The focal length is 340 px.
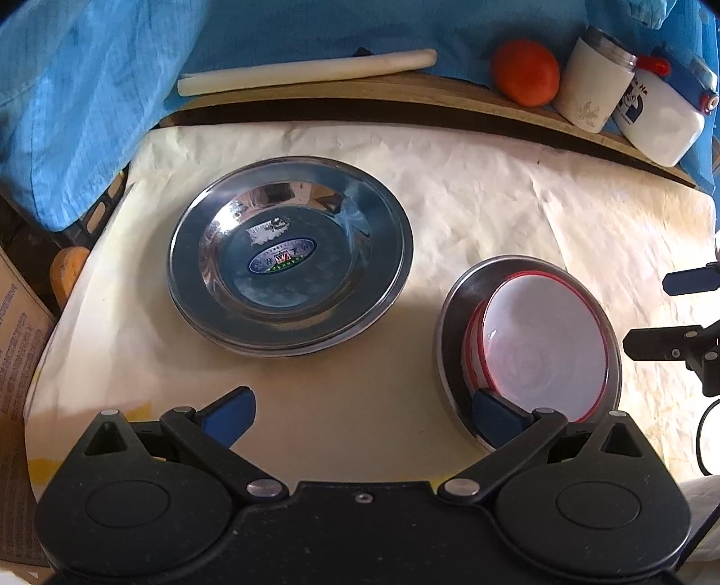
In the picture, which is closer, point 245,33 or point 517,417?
point 517,417

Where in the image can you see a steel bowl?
(455, 315)

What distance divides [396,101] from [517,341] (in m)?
0.249

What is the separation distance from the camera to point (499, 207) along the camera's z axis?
27.5 centimetres

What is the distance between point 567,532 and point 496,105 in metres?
0.327

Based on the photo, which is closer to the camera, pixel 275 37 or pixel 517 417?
pixel 517 417

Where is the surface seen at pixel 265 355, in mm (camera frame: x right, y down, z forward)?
(-52, 23, 177)

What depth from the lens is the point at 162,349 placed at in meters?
0.196

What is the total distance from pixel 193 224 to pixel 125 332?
0.091 meters

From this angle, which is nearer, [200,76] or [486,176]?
[200,76]

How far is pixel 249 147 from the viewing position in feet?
0.945

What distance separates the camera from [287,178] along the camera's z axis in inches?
9.64

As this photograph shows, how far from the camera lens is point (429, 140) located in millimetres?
298

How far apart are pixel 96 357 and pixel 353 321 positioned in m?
0.172

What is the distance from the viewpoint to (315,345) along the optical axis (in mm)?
180

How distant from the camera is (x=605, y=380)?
0.150 metres

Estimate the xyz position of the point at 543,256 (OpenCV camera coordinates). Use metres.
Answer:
(0.153, -0.047, 0.252)

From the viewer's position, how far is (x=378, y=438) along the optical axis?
0.186 meters
